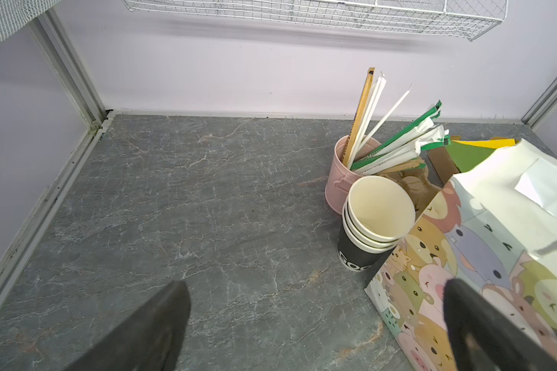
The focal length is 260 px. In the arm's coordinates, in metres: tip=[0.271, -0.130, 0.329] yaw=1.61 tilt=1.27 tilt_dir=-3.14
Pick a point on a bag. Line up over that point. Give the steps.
Bag: at (476, 238)
Going straight down, the gripper lands: below the picture
Error right in the picture ≈ 0.144 m
Error up in the picture ≈ 0.068 m
Picture right, in the arm's axes = (cos(yaw), sin(yaw)) = (cos(1.61), sin(1.61)) = (-0.039, 0.999)
Picture up, in the arm's axes = (-sin(yaw), cos(yaw)) = (-0.999, -0.039)
Move = error right * picture right + error up * picture up = 0.144 * (-0.039, 0.999) + 0.068 * (-0.999, -0.039) = (-0.074, 0.141) m
Target = tip + move = (0.271, -0.130) + (-0.074, 0.141) = (0.197, 0.011) m
Length of the move = sqrt((-0.074)^2 + 0.141^2) = 0.159 m
Lined up before the move (within 0.02 m)? 0.159 >= 0.02, so no
